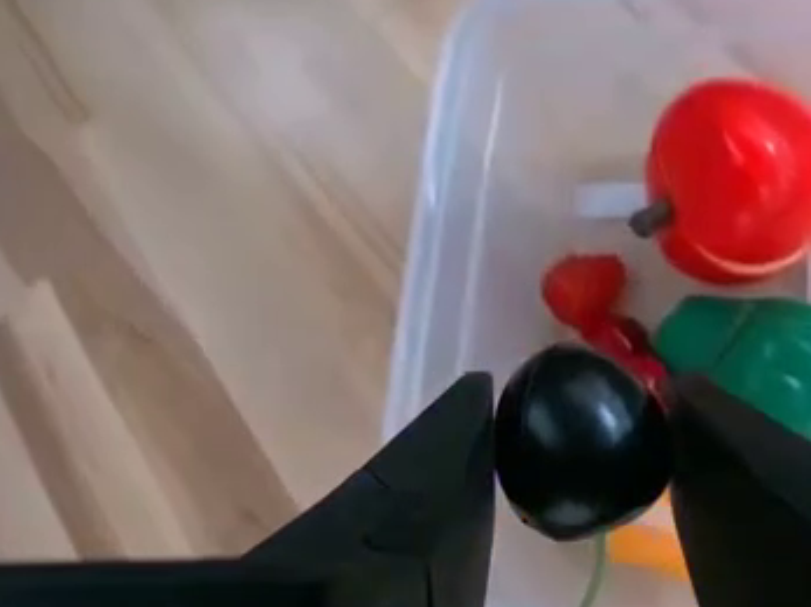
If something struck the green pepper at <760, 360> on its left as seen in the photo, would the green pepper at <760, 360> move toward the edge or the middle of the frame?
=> the edge
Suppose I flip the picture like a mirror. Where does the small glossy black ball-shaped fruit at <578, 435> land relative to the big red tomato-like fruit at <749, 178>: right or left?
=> right
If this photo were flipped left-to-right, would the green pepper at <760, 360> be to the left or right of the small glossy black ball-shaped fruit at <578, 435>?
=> left
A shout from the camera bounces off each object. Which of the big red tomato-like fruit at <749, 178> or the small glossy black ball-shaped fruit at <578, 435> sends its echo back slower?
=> the big red tomato-like fruit
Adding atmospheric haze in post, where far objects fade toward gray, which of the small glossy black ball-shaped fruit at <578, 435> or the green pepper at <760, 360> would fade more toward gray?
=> the green pepper
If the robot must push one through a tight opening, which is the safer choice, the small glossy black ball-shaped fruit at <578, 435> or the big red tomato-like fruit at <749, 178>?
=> the small glossy black ball-shaped fruit
